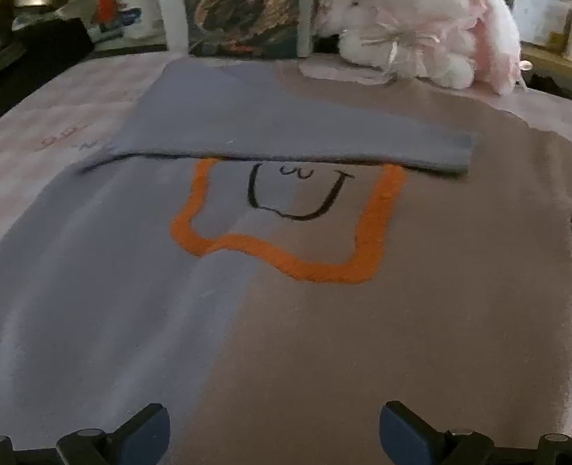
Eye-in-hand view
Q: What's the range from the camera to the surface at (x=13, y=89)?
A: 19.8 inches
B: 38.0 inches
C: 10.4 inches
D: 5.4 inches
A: A: 19.8 inches
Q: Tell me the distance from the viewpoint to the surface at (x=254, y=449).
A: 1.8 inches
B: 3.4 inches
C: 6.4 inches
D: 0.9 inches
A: C: 6.4 inches
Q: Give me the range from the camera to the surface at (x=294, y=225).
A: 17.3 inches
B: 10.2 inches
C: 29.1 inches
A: B: 10.2 inches
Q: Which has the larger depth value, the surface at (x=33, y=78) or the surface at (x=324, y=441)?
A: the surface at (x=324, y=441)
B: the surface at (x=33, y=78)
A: B: the surface at (x=33, y=78)
